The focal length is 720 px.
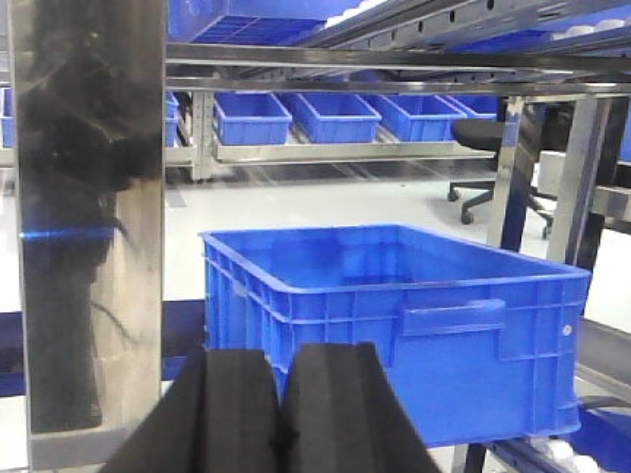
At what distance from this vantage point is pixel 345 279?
107.3 centimetres

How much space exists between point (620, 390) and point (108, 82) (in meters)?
0.909

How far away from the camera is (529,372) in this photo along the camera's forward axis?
2.361 ft

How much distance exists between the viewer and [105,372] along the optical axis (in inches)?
8.14

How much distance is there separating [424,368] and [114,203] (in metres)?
0.528

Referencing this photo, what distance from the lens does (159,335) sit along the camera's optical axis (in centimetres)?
25.8

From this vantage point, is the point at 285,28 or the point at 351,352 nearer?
the point at 351,352

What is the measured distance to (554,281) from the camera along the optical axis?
27.99 inches

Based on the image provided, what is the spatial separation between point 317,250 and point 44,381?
0.861 m

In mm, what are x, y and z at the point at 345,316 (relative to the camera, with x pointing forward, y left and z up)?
(646, -26, -71)

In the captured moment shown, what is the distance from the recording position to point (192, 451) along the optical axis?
0.090 meters

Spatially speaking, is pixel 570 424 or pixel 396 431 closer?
pixel 396 431

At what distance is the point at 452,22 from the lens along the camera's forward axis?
1.575 feet

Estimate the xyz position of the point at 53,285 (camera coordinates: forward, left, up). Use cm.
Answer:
(19.4, 7.1, -1.3)

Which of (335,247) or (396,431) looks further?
(335,247)

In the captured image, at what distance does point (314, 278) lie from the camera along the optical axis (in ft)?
3.475

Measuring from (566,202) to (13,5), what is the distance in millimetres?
1069
